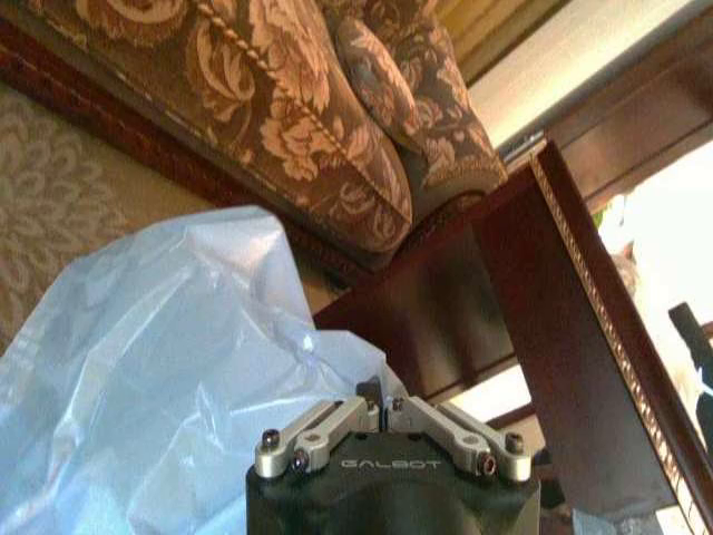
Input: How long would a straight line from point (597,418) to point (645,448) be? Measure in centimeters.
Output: 5.7 centimeters.
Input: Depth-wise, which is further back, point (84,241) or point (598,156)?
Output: Point (598,156).
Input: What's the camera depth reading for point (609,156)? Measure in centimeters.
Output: 237.4 centimeters.
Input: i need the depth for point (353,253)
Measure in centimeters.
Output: 135.1 centimeters.
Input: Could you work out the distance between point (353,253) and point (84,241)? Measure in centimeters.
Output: 82.0 centimeters.
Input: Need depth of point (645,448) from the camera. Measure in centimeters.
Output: 47.4 centimeters.
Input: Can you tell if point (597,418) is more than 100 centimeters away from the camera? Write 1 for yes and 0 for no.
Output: 0
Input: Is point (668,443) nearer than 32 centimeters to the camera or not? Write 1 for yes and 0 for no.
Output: 0
